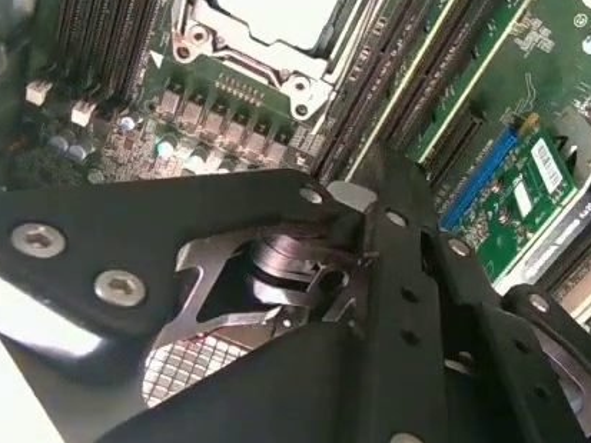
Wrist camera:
I'd like to know the distance between pixel (245, 16) and pixel (322, 126). (in inches) Answer: 2.3
What is the direct line distance between pixel (80, 399) and pixel (85, 95)? (in inches) Answer: 8.2
Estimate the camera's range to pixel (322, 126). (in inches) Answer: 10.1
